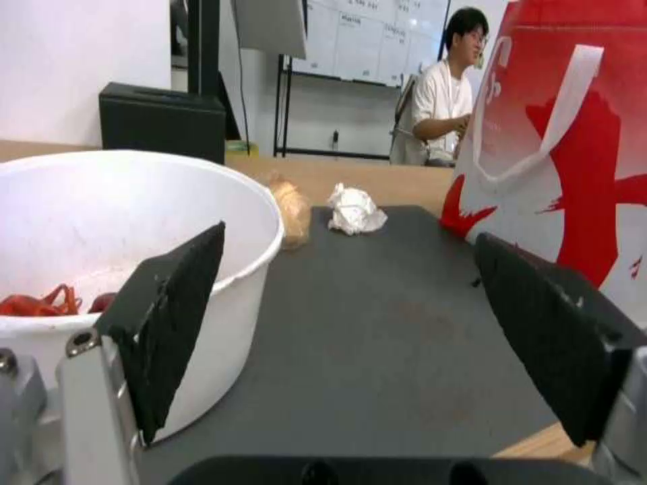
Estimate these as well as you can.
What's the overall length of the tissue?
about 9.2 cm
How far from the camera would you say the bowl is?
about 32.2 cm
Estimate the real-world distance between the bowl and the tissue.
about 29.8 cm
